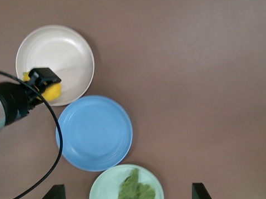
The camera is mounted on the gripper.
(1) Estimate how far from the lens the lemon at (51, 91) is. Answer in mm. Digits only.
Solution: 481
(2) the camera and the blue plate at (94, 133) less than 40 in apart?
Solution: Yes.
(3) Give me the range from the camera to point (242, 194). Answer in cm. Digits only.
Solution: 57.3
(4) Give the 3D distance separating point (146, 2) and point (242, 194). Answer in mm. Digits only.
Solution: 583
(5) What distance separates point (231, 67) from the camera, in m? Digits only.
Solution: 0.557
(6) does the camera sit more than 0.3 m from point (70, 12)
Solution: Yes.
